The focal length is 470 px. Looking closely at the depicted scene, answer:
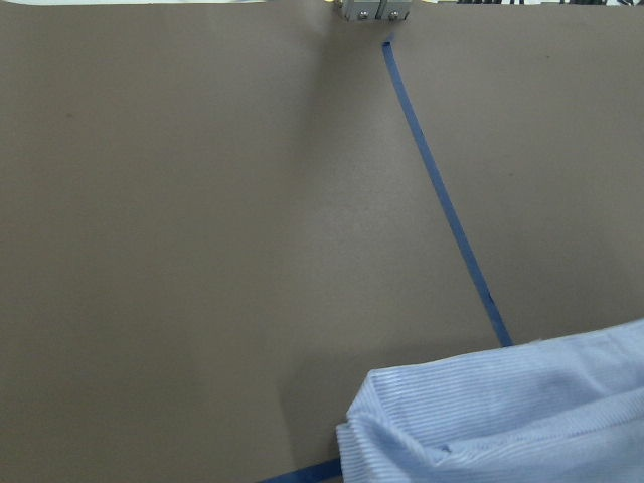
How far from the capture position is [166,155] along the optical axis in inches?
13.91

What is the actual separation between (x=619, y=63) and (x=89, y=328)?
0.582 metres

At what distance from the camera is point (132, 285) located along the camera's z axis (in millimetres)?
308

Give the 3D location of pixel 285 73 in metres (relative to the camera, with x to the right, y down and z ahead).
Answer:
(-0.033, -0.149, 0.410)

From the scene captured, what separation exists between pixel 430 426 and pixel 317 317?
0.100 m

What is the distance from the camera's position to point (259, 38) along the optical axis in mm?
422

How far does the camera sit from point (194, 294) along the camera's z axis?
0.314m

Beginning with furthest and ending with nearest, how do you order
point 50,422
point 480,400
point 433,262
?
point 433,262, point 480,400, point 50,422

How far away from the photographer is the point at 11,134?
0.336 meters

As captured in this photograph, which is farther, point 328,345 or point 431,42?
point 431,42

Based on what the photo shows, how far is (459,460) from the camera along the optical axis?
0.286 metres

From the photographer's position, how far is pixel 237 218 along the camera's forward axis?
343 millimetres

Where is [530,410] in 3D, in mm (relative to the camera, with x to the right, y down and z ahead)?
(144, 115, 323)

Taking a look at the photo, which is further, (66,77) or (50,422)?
(66,77)

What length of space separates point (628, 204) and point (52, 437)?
19.17 inches

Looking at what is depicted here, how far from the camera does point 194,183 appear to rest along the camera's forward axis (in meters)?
0.348

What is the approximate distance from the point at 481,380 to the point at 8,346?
29.9 cm

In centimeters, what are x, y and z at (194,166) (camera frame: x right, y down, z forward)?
(-9.7, -5.9, 35.4)

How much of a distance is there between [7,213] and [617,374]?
0.441 m

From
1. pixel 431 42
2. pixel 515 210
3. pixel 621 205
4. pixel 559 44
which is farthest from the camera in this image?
pixel 559 44

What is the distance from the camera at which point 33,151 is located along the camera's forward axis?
1.096 feet

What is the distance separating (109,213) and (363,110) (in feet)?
0.736

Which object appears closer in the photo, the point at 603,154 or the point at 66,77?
the point at 66,77
